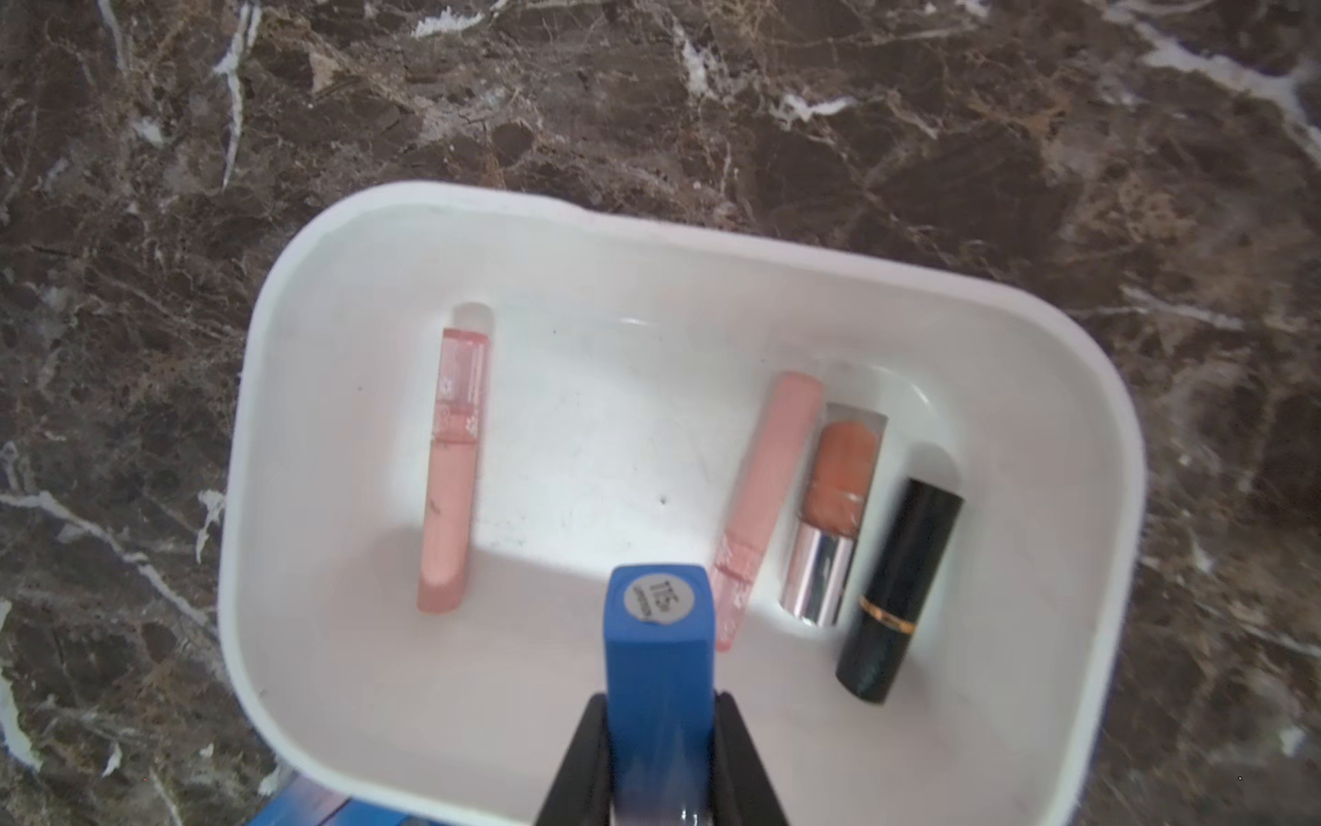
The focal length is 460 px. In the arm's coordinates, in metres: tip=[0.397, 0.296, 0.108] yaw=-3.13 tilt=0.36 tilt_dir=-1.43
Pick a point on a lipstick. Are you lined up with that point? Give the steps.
Lipstick: at (658, 642)
Where the gripper would land: (658, 678)
Error right in the picture ≈ 0.000 m
Error up in the picture ≈ 0.018 m
Picture right, in the arm's axes = (cos(yaw), sin(yaw)) = (cos(-3.13), sin(-3.13)) = (-1.000, -0.012)
Picture up, in the arm's axes = (-sin(yaw), cos(yaw)) = (0.012, -1.000)
Move = error right × picture right + error up × picture up = 0.000 × (-1.000, -0.012) + 0.018 × (0.012, -1.000) = (0.000, -0.018) m
Goal = tip + move = (0.397, 0.296) + (0.000, -0.018) = (0.397, 0.278) m
Length of the move = √(0.000² + (-0.018)²) = 0.018 m
Lined up (within 0.02 m)? 0.018 < 0.02, so yes
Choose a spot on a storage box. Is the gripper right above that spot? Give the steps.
Storage box: at (714, 242)
Where the gripper would land: (658, 678)
Error right in the picture ≈ 0.012 m
Error up in the picture ≈ 0.089 m
Picture right, in the arm's axes = (cos(yaw), sin(yaw)) = (cos(-3.13), sin(-3.13)) = (-1.000, -0.012)
Picture up, in the arm's axes = (-sin(yaw), cos(yaw)) = (0.012, -1.000)
Move = error right × picture right + error up × picture up = 0.012 × (-1.000, -0.012) + 0.089 × (0.012, -1.000) = (-0.011, -0.089) m
Goal = tip + move = (0.397, 0.296) + (-0.011, -0.089) = (0.386, 0.207) m
Length of the move = √((-0.011)² + (-0.089)²) = 0.090 m
Lined up (within 0.02 m)? 0.090 ≥ 0.02, so no
